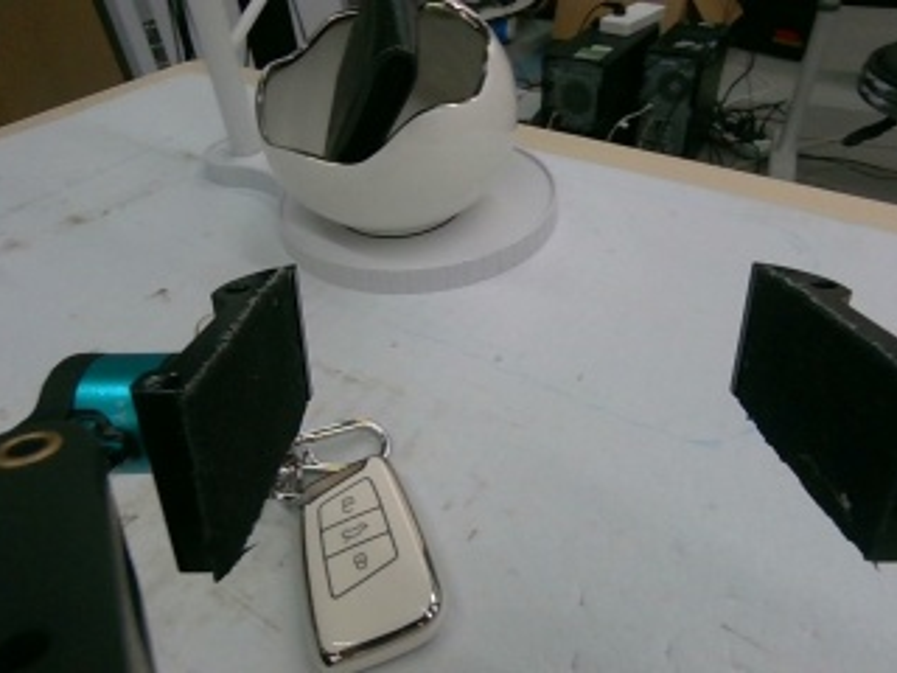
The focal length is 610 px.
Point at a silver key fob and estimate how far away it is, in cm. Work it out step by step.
Location: (368, 565)
Endpoints: (308, 577), (425, 548)
Size in the image = sqrt((425 - 308)^2 + (577 - 548)^2) = 121 px
Actual size: about 3.7 cm
Depth = focal length * actual size / size in the image = 610 * 3.7 / 121 = 18.7 cm
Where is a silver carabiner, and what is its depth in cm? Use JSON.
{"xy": [301, 464], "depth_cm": 22.3}
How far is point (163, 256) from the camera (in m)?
0.352
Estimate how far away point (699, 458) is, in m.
0.229
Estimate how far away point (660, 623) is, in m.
0.183
